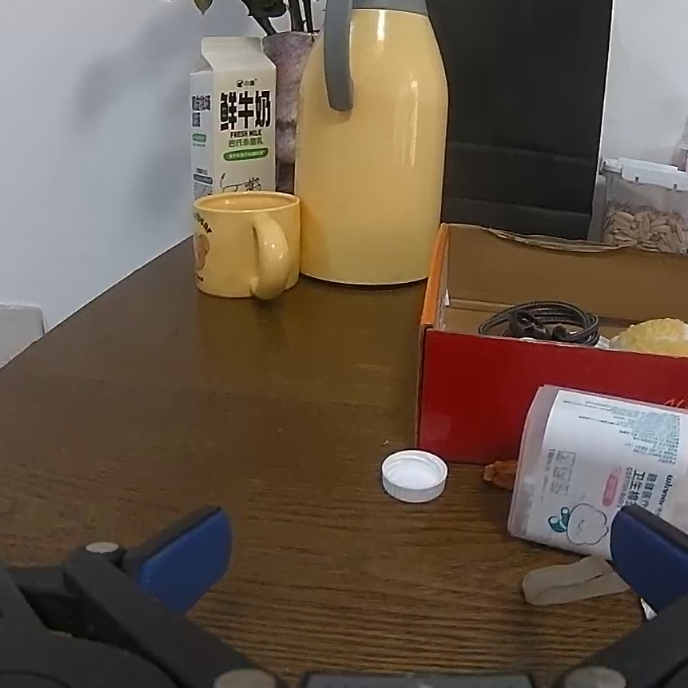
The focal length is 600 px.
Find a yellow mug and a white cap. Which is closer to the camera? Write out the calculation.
Yellow mug: pixel (246, 232), depth ≈ 46.4 cm
White cap: pixel (415, 477), depth ≈ 27.2 cm
Depths: 27.2 < 46.4
Answer: white cap
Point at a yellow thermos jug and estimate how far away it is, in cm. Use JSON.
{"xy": [375, 87], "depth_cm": 46.4}
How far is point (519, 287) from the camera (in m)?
0.490
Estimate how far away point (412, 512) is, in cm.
26.4
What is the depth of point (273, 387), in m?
0.360
